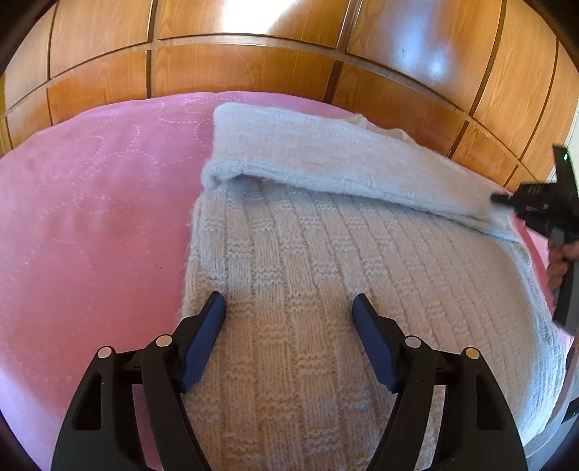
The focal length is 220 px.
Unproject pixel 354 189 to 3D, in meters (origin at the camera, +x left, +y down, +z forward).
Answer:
(-0.049, -0.039, 0.157)

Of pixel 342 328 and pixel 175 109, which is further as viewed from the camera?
pixel 175 109

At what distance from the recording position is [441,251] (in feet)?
0.50

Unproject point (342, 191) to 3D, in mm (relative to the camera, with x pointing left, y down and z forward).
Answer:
(-40, -37, 158)

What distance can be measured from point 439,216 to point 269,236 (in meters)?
0.17

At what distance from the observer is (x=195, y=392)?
75mm

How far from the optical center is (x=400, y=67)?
31.7 centimetres

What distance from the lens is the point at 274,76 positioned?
13.82 inches

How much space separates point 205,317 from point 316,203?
0.11m

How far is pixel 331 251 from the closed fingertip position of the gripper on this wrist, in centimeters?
4.0

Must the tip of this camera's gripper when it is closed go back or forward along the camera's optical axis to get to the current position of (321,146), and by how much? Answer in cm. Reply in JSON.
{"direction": "forward", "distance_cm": 4.1}

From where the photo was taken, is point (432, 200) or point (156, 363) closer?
point (156, 363)

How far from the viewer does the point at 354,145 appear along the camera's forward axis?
18.4 centimetres

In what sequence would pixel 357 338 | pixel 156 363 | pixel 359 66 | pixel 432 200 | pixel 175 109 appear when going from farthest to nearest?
pixel 359 66 → pixel 175 109 → pixel 432 200 → pixel 357 338 → pixel 156 363

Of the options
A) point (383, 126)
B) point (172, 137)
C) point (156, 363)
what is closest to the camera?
point (156, 363)

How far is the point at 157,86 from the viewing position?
1.062 feet

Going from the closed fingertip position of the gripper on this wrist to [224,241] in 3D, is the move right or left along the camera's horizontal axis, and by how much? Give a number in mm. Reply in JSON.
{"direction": "left", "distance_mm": 36}

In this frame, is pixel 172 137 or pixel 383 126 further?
pixel 383 126

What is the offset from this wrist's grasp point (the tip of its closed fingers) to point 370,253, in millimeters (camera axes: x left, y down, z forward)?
(-54, -27, 7)

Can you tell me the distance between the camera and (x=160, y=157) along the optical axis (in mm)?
182

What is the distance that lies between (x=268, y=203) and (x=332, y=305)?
80mm

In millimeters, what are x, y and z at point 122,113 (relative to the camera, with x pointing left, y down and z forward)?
(288, -223, 259)

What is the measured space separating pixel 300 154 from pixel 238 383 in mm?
152

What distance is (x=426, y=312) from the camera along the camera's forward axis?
114mm

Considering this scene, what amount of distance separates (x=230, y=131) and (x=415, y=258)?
0.17 meters

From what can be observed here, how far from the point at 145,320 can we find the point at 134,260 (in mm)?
41

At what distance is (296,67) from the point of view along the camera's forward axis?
0.34m
